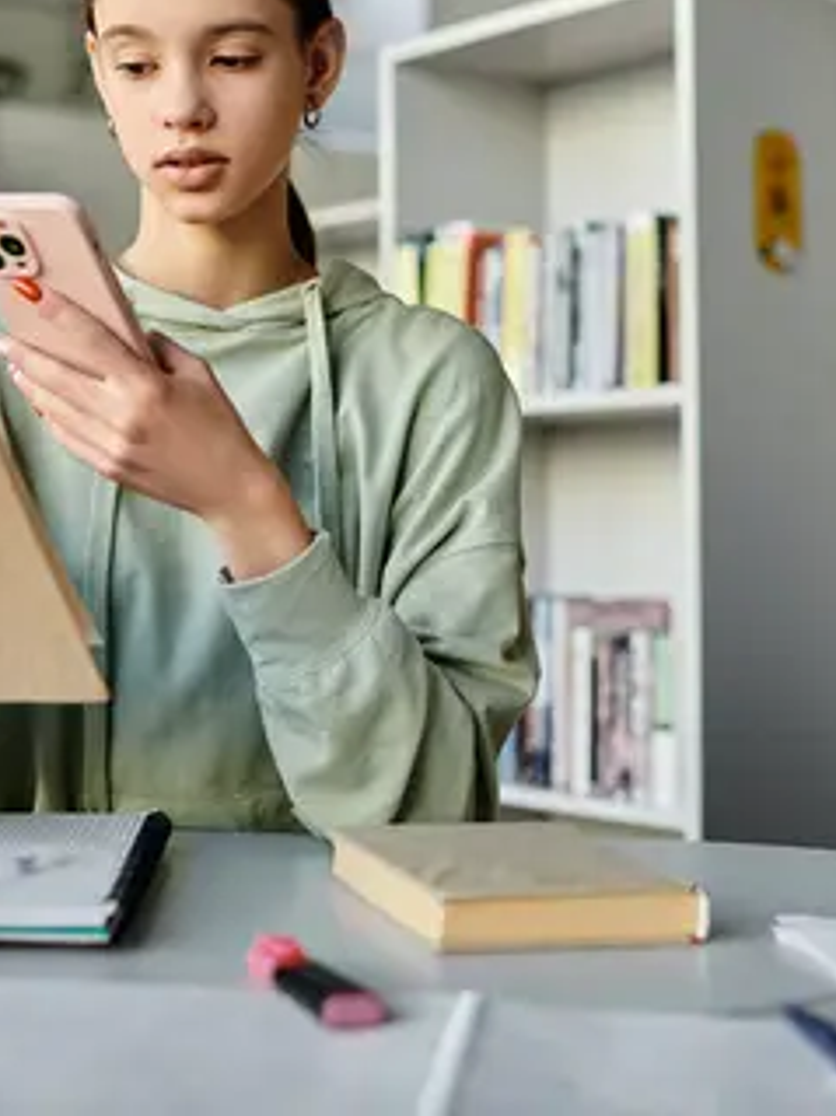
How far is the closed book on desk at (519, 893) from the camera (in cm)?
82.6
